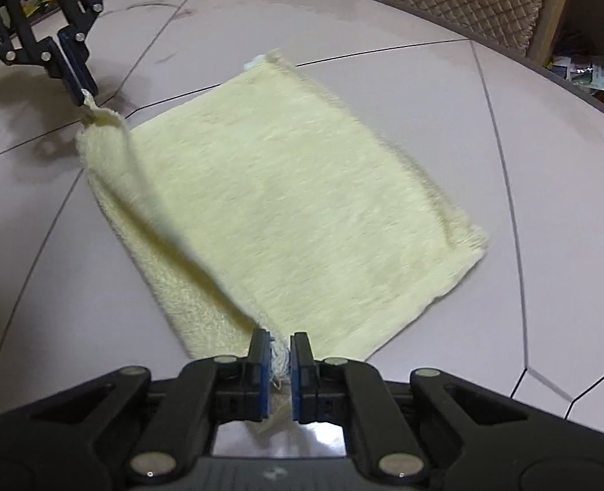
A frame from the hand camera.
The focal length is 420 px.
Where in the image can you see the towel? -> 287,212
